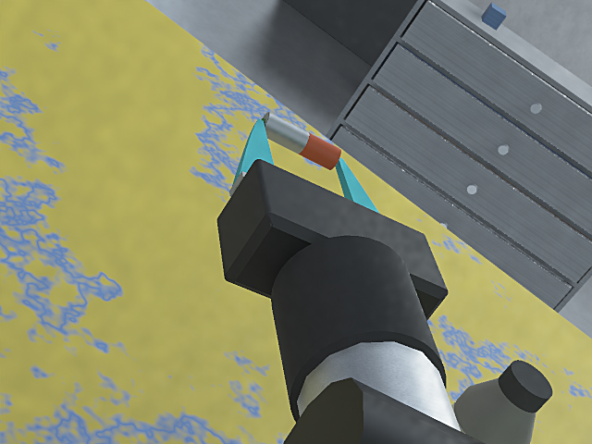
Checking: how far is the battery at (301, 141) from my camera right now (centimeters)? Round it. I'd estimate 64 cm.
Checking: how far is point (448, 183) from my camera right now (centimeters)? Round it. I'd estimate 275 cm.
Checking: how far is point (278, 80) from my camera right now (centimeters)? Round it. I'd estimate 347 cm.
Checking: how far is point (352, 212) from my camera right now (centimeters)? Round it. I'd estimate 55 cm.
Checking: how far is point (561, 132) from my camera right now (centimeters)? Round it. I'd estimate 262 cm.
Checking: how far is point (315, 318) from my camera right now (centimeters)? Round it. I'd estimate 46 cm.
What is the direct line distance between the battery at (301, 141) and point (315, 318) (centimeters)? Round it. About 20 cm, straight-line.
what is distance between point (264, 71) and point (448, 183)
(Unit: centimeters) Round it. It's about 94 cm.
